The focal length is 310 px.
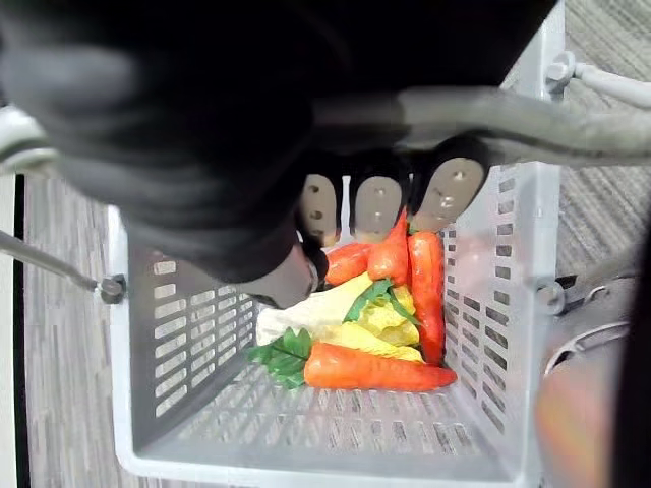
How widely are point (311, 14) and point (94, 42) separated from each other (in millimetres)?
32

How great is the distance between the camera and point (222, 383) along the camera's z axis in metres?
0.297

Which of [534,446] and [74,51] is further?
[534,446]

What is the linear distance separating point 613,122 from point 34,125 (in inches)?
5.13

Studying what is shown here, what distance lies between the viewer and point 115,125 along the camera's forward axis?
0.144 ft

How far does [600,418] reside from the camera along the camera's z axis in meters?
0.103

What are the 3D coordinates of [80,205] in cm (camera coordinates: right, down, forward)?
(-91.1, -19.4, 118.6)

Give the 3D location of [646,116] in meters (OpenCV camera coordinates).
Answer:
(0.077, -0.033, 0.070)

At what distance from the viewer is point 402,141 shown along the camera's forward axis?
3.03 inches

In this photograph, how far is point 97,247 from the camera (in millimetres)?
1060

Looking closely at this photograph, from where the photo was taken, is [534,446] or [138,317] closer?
[534,446]

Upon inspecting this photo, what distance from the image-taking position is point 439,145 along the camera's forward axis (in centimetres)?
7.9

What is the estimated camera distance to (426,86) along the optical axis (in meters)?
0.069

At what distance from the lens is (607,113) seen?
0.235ft

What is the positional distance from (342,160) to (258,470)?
0.210 metres

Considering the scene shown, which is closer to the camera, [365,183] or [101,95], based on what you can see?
[101,95]

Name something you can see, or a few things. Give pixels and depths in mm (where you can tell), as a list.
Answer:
- grey basket (184, 337): 266 mm
- carrots (371, 371)

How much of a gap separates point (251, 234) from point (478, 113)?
0.188 ft
